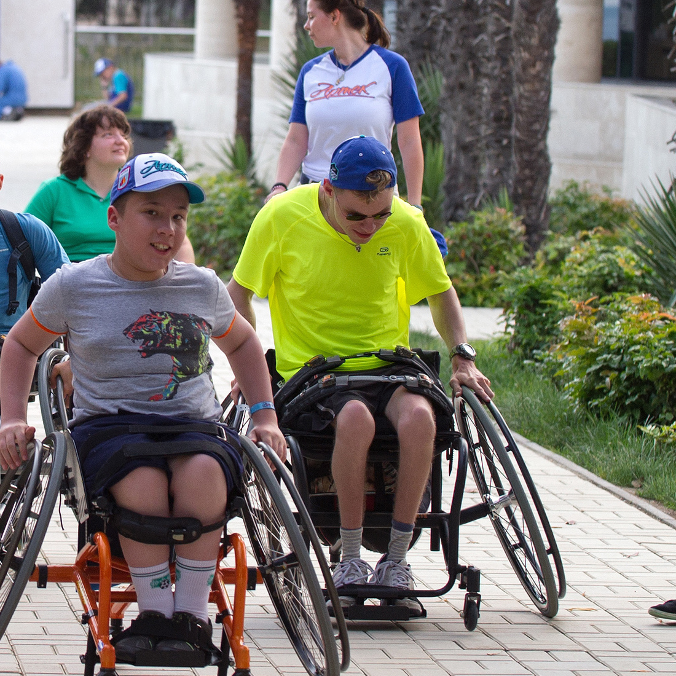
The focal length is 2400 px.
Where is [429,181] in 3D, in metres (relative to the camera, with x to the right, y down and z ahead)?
(0.88, -1.50, 22.93)

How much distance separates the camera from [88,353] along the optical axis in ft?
21.3

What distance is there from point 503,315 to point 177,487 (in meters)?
10.4

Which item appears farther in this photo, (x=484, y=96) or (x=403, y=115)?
(x=484, y=96)

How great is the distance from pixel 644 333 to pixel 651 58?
1000 inches

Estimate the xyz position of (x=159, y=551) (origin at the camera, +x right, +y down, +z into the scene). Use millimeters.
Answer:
(-457, 546, 6129)

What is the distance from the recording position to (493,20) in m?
22.1

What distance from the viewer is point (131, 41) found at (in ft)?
206

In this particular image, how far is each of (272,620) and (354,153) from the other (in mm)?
1519

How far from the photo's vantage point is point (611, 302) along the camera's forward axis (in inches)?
567

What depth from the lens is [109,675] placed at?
5.90 meters

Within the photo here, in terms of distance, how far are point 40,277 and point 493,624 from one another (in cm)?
245

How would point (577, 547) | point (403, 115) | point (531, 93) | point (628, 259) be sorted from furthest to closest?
point (531, 93) > point (628, 259) > point (403, 115) > point (577, 547)

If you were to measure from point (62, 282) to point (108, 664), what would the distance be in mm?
1158

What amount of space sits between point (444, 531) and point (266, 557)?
41.4 inches

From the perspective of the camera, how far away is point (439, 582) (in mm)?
8345

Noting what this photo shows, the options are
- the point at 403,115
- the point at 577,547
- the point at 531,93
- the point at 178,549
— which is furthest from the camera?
the point at 531,93

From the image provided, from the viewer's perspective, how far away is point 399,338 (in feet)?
27.0

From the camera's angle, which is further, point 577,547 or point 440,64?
point 440,64

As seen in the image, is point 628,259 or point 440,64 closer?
point 628,259

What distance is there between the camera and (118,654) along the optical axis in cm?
596

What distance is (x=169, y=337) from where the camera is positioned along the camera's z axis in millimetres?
6493

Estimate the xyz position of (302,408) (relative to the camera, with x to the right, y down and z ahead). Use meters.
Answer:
(-0.11, 0.22, 7.52)
